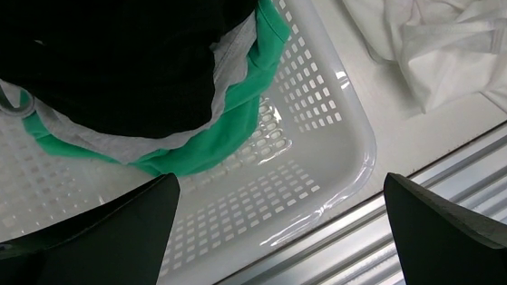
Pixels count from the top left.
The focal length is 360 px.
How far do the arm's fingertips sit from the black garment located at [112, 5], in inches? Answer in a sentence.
Measured from the fingertips, the black garment located at [112, 5] is 5.8 inches away.
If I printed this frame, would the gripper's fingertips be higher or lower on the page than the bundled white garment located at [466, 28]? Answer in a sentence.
The gripper's fingertips are lower in the frame.
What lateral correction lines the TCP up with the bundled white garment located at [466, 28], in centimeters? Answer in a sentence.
The left/right displacement of the bundled white garment located at [466, 28] relative to the tool tip is 15.7 centimeters to the right.
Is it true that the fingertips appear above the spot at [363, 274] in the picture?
Yes.
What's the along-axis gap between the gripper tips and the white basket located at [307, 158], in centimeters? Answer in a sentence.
In the gripper's forward direction, the gap from the tips to the white basket located at [307, 158] measures 10.6 centimeters.
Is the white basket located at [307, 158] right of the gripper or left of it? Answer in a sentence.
Compared with the jaws, the white basket located at [307, 158] is off to the right.
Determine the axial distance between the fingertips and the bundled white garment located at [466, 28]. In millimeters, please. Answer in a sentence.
The along-axis distance from the fingertips to the bundled white garment located at [466, 28] works out to 182 millimeters.
